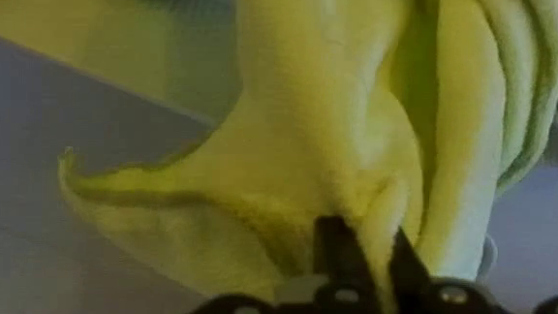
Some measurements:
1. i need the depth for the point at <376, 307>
roughly 4.9in
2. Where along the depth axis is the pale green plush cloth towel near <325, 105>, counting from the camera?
roughly 6.6in
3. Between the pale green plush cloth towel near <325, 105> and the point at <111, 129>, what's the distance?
roughly 15.7in
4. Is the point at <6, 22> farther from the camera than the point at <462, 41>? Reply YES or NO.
YES
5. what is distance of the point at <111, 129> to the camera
roughly 21.2in
